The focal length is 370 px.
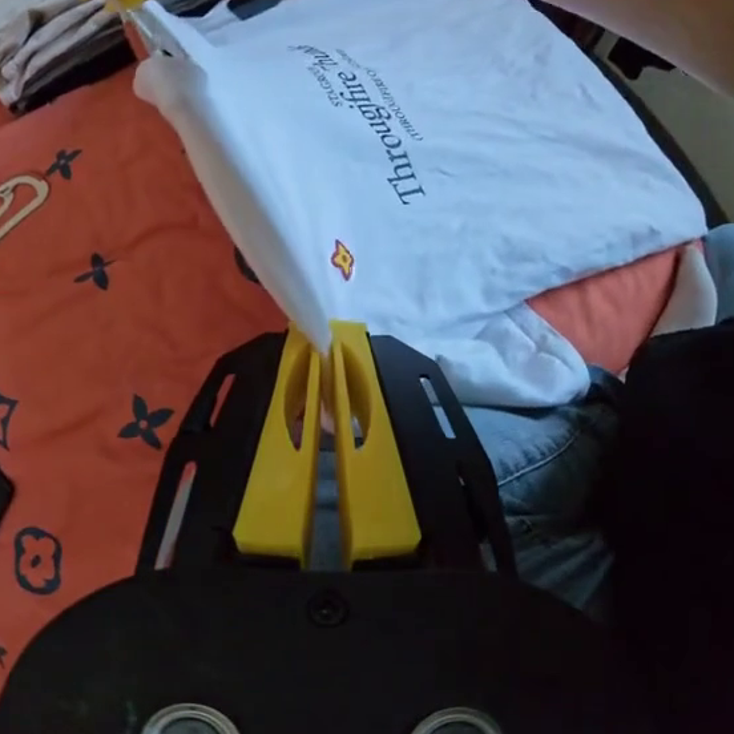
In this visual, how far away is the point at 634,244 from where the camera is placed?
0.377 meters

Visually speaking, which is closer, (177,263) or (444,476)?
(444,476)

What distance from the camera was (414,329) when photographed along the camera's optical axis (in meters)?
0.309

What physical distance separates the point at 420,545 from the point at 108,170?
0.498 metres

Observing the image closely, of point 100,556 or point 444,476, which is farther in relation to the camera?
point 100,556

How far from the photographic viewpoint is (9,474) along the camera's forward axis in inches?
11.07

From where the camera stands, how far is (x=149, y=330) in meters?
0.320

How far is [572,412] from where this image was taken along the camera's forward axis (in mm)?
299

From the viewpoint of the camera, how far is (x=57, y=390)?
299mm

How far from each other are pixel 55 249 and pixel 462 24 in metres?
0.650

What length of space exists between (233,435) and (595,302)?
41.8 cm

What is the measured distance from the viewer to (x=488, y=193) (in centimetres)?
35.9

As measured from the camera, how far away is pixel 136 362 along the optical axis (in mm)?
312

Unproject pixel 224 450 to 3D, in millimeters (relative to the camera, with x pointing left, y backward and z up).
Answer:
(31, -77, -19)

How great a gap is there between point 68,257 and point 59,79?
1.063 feet

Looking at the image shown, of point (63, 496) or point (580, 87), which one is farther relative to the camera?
point (580, 87)

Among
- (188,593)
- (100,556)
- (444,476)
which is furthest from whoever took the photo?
(100,556)

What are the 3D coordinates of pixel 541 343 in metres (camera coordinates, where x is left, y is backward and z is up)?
(-0.166, -0.336, 0.019)

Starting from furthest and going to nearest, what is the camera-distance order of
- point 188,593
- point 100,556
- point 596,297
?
point 596,297 > point 100,556 > point 188,593

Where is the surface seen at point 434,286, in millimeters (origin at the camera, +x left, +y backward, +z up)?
(-60, -321, 69)

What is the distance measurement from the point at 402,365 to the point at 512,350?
261mm

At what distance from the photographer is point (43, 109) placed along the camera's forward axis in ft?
1.092

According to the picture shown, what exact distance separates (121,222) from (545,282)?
0.458m
